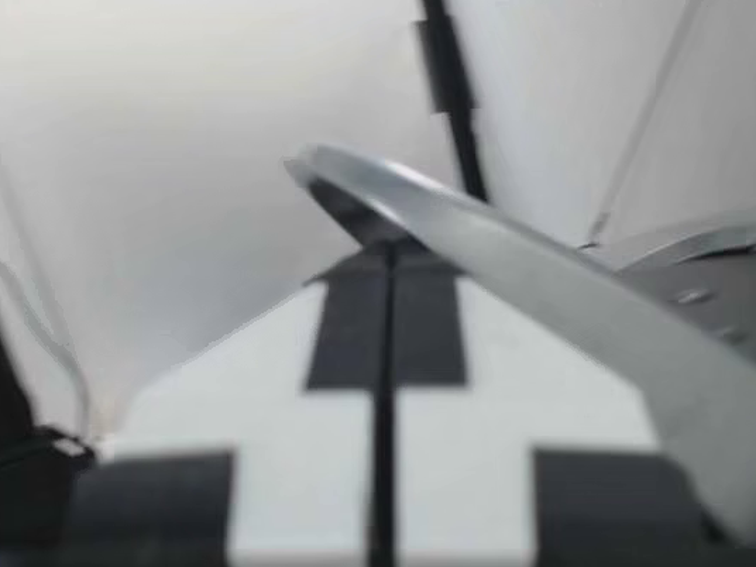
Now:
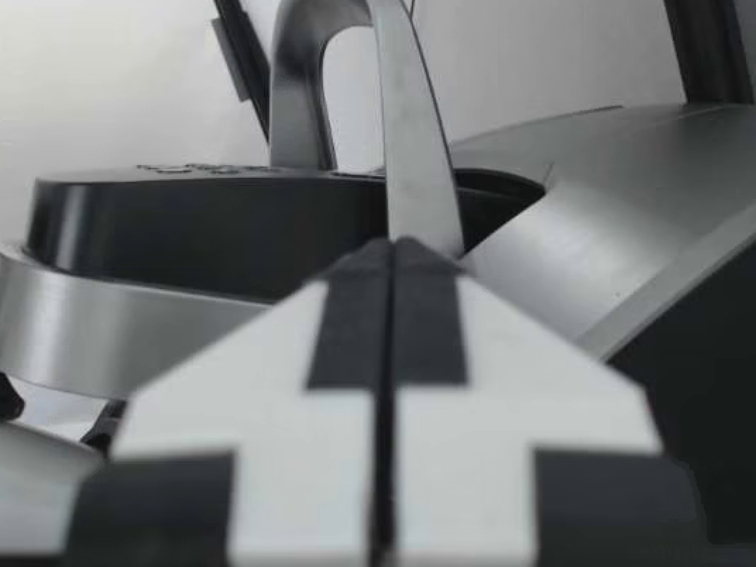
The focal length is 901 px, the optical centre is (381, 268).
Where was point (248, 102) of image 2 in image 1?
[442, 114]
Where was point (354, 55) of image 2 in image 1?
[583, 73]
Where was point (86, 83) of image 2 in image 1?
[268, 82]
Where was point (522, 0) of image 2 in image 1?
out of view
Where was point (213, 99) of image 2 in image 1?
[403, 109]
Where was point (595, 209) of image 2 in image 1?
out of view
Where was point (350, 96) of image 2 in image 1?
[569, 119]
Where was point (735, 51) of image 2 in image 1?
out of view
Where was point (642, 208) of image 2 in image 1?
out of view
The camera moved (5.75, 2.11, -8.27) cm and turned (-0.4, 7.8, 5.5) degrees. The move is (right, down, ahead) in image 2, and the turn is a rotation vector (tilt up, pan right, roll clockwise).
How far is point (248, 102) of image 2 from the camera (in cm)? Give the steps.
Same point in image 1: (442, 114)
Lens distortion: small
With the camera's turn undone = (442, 114) rotated by (0.4, -7.8, -5.5) degrees = (304, 108)
Parallax in x = 304 - 248 = 56 px
Pixels from centre = 304 - 381 = -77 px
Depth = (focal length * move right - pixels from centre * move ahead) / parallax = (901 * 5.75 - (-77) * (-8.27)) / 56 = (5180.75 - 636.79) / 56 = 4543.96 / 56 = 81.1 cm
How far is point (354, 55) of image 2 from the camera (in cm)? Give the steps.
Same point in image 1: (583, 73)
Lens distortion: small
With the camera's turn undone = (583, 73) rotated by (0.4, -7.8, -5.5) degrees = (438, 58)
Parallax in x = 438 - 354 = 84 px
Pixels from centre = 438 - 381 = 57 px
Depth = (focal length * move right - pixels from centre * move ahead) / parallax = (901 * 5.75 - 57 * (-8.27)) / 84 = (5180.75 - (-471.39)) / 84 = 5652.14 / 84 = 67.3 cm
